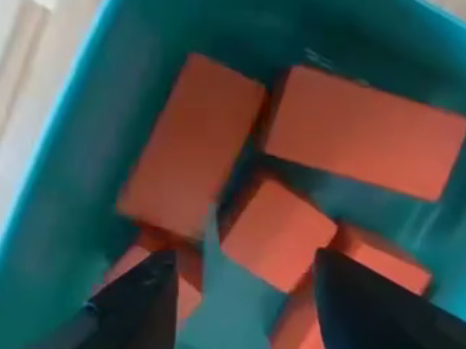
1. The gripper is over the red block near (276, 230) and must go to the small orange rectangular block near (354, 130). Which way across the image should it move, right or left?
Right
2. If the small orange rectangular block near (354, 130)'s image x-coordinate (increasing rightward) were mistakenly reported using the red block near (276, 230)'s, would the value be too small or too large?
Too small
